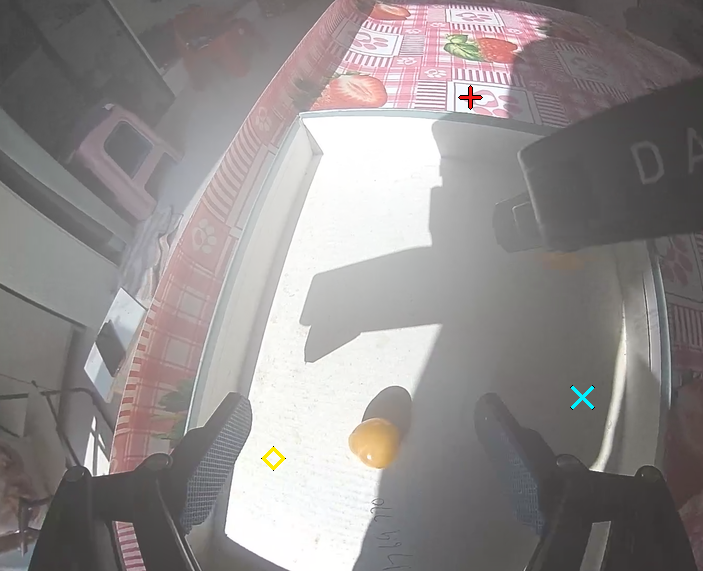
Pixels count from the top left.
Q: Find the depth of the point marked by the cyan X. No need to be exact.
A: around 12 cm
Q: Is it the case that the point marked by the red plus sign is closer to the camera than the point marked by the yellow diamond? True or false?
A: false
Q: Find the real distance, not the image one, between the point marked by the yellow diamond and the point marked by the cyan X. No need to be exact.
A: around 15 cm
